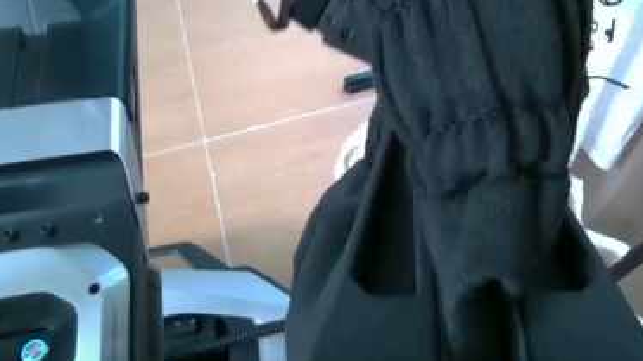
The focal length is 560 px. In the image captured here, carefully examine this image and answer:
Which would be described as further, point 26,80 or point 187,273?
point 187,273

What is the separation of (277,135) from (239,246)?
0.30m

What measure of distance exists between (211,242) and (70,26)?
34.16 inches

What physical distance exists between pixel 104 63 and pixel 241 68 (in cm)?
105.8

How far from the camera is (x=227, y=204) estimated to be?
1.37 meters

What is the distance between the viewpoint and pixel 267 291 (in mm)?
1028

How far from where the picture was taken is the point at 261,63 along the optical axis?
1.53 metres

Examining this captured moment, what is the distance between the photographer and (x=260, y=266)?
51.07 inches

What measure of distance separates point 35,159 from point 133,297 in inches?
5.12

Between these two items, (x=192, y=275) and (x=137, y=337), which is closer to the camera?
(x=137, y=337)

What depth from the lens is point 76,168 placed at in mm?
462

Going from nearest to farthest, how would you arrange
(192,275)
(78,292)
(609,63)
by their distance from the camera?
(78,292), (609,63), (192,275)

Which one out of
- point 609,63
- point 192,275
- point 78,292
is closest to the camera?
point 78,292

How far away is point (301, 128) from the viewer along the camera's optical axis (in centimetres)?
144.1

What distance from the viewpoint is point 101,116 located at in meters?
0.47

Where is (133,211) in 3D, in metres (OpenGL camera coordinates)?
(-0.145, -0.024, -0.468)

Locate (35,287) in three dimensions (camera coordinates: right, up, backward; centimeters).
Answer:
(-19.5, -7.3, -42.3)

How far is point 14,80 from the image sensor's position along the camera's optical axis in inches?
19.15

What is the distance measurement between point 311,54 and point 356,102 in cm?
20.1

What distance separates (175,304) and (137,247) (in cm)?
58.8

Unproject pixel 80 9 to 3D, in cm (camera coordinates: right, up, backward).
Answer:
(-20.9, 15.1, -51.3)

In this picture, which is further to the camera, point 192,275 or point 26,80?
point 192,275

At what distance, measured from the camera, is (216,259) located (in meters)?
1.07
